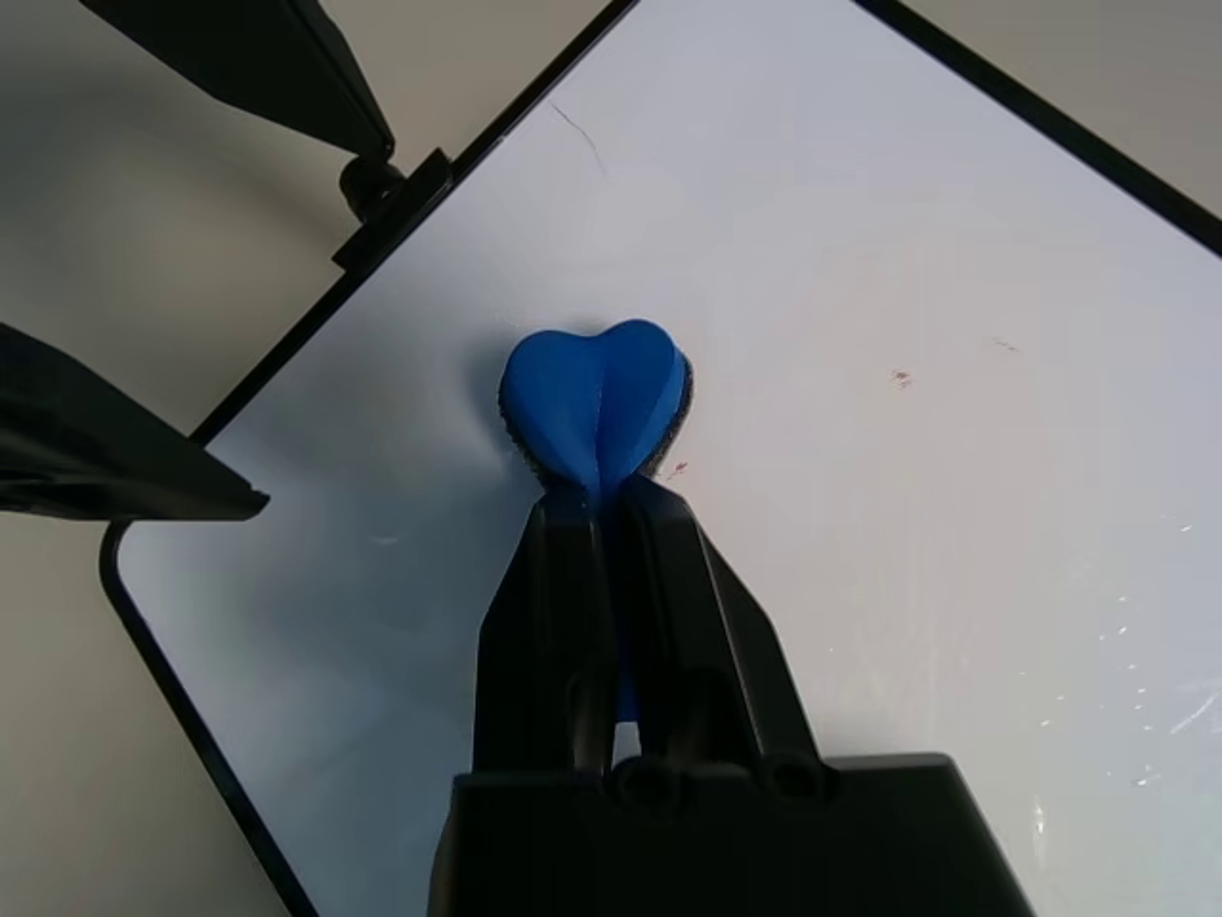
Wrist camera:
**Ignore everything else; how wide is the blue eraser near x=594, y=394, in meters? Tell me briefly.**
My estimate is 0.037 metres.

